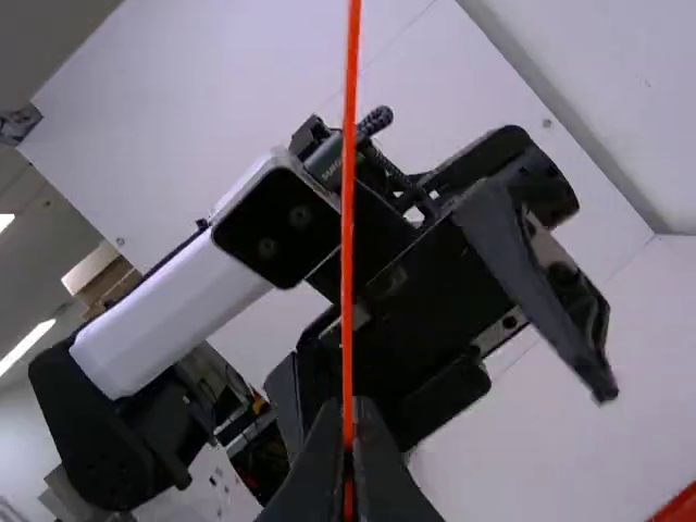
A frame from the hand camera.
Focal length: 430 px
What's the range from the camera to pixel column 113, row 134 (centimetres)? Digits only.
78.6
Compute the depth of pixel column 338, row 463 in camera coordinates. Answer in centimetres. Digits only.
6.6
Could you tell me how far apart pixel column 338, row 463 and pixel column 489, row 337 really are (centimetres)? Digits only.
12.9
Which is farther out, pixel column 17, row 298 or pixel column 489, row 337?
pixel column 17, row 298
Of pixel column 659, row 361 and pixel column 512, row 214, which is a longer way from the camera?
pixel column 659, row 361
Is it more than 20 cm from the camera to pixel column 377, row 419? True or false?
False
